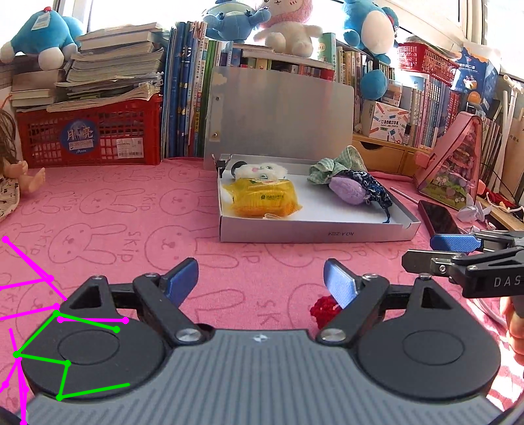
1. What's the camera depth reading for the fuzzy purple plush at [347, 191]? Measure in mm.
Around 380 mm
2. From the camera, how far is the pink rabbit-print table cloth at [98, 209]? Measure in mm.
Around 299 mm
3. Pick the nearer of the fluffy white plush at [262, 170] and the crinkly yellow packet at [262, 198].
The crinkly yellow packet
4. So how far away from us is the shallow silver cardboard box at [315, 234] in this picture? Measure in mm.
Around 295 mm
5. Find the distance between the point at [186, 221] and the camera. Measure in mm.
Around 308 mm
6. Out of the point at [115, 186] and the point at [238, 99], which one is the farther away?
The point at [238, 99]
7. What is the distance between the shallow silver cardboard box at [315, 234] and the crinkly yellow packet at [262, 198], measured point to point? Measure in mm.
Around 81 mm
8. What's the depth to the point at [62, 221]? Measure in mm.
Around 259 mm
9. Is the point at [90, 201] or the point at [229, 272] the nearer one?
The point at [229, 272]
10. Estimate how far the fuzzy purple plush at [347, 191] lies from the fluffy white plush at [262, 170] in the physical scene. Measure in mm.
Around 142 mm
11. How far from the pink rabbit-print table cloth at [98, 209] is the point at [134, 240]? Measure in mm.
Around 101 mm
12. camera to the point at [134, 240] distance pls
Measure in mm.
Around 260 mm
